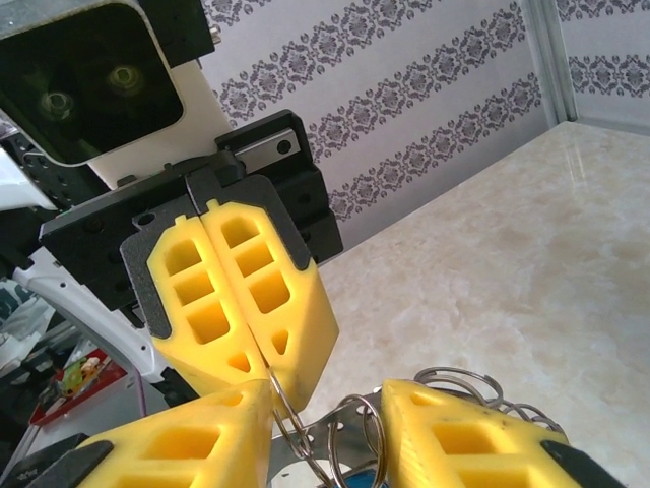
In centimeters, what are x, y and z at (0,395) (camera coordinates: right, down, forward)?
(-96.0, 43.6, 116.9)

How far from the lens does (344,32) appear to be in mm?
674

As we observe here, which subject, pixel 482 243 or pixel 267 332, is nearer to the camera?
pixel 267 332

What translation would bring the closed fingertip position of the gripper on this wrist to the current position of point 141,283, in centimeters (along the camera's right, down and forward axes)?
(-5.6, -2.5, 2.7)

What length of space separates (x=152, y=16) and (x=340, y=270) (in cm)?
65.4

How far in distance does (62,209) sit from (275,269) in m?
0.22

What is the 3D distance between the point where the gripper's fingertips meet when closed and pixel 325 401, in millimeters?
457

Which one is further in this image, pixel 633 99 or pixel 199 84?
pixel 633 99

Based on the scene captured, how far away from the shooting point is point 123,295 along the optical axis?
156mm

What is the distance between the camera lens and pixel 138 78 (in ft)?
0.37

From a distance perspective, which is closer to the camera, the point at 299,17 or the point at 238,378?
the point at 238,378

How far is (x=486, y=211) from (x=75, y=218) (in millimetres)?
643

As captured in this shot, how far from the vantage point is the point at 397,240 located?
734mm

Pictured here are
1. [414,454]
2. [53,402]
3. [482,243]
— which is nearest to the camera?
[414,454]

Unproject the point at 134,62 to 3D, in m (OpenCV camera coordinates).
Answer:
(-0.053, -0.051, 0.110)

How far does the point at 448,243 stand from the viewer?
653 millimetres

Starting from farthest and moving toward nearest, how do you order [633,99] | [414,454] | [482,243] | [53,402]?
[53,402] → [633,99] → [482,243] → [414,454]

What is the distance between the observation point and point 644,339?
38.2cm

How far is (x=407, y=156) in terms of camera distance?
31.16 inches

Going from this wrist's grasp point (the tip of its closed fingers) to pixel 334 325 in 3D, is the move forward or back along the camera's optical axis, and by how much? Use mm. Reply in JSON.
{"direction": "forward", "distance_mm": 34}

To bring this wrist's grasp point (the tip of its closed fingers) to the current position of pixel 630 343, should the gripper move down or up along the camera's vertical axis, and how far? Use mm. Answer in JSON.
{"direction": "down", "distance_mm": 57}

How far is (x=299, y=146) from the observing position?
167 millimetres

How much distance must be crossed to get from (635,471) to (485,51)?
2.260 feet

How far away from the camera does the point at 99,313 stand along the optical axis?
443 millimetres

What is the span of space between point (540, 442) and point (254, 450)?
5.0 cm

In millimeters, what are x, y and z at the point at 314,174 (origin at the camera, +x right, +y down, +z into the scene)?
(-5, -31, 169)

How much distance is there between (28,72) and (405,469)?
0.12 metres
